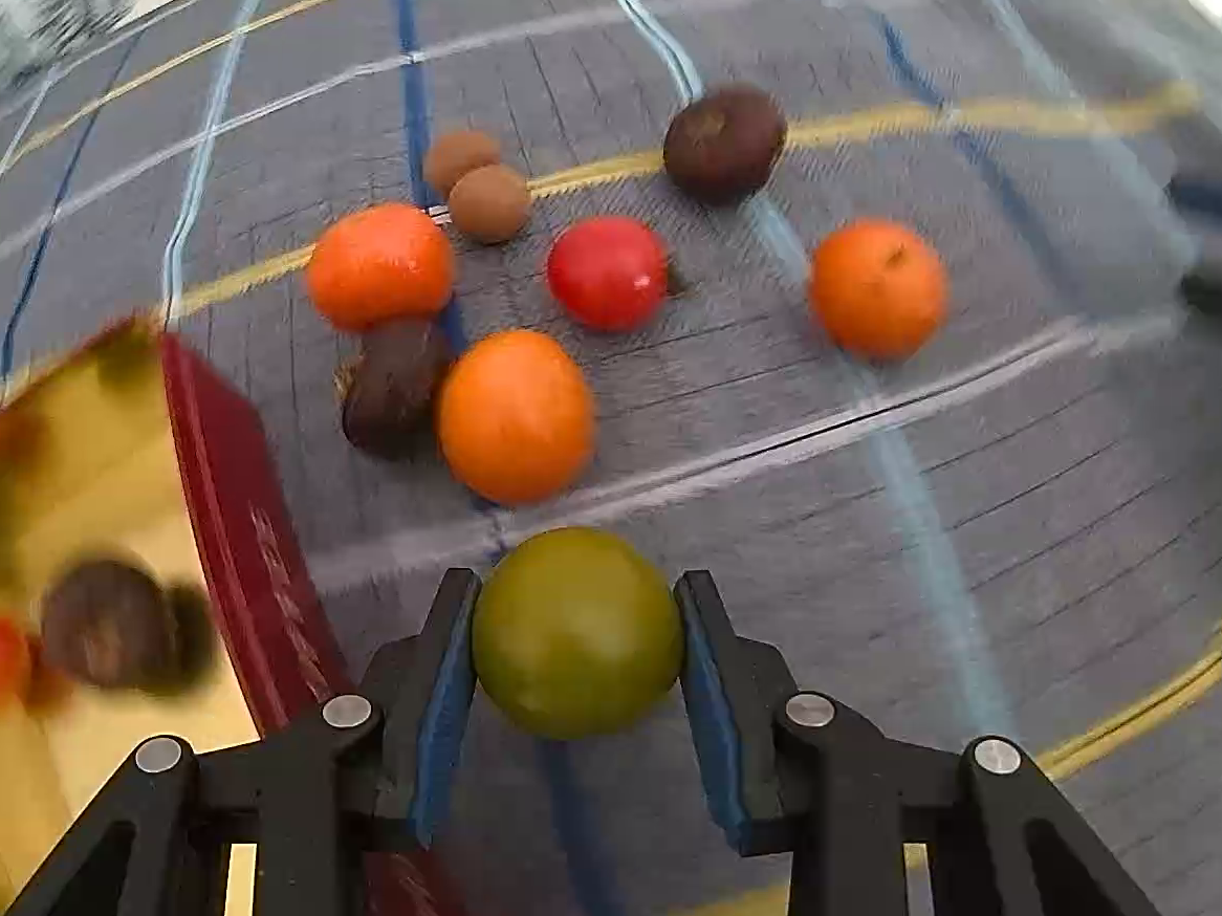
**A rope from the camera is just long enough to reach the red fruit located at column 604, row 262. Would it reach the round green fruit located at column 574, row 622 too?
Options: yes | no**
yes

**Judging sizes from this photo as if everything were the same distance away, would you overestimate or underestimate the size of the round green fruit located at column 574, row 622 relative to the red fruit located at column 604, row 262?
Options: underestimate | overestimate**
overestimate

